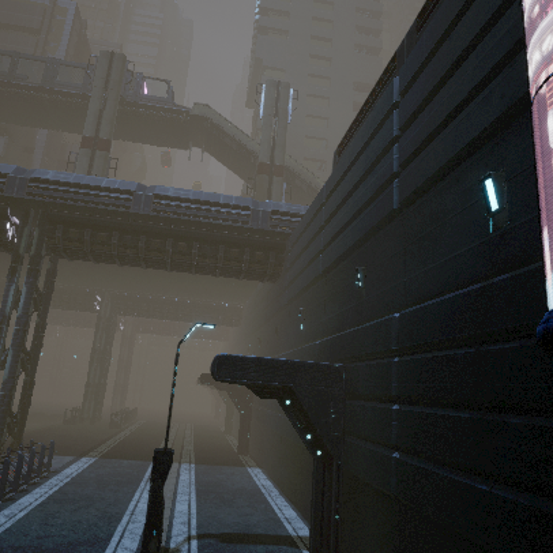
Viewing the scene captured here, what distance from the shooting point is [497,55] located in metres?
6.92

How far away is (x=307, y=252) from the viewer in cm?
1816

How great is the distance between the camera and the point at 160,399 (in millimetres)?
74949

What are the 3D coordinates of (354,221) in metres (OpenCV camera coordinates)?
(2.23, -1.59, 12.67)

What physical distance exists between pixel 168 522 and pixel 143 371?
206ft

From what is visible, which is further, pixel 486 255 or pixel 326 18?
pixel 326 18

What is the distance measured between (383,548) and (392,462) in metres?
1.99

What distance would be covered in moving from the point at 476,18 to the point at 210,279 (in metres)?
27.3

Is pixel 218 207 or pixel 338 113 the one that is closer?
pixel 218 207

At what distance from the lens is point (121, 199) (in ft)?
71.3

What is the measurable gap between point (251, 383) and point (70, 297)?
33674 millimetres

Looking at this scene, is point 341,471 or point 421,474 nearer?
point 421,474

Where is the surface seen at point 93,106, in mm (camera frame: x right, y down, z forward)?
(-14644, -13520, 34253)

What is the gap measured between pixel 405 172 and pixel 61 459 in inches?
825

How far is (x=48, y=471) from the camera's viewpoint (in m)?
17.9

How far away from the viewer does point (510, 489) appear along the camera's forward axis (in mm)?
5681

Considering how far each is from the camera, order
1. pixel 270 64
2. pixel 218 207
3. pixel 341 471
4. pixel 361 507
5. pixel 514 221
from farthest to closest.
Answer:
pixel 270 64 → pixel 218 207 → pixel 341 471 → pixel 361 507 → pixel 514 221

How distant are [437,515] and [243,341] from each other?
3285cm

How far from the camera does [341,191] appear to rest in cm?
1436

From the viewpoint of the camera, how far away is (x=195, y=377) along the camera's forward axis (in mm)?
77164

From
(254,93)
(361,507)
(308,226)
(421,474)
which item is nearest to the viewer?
(421,474)

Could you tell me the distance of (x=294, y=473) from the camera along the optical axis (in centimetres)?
1676

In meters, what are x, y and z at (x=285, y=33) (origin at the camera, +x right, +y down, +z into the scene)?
(1.06, -32.14, 57.98)
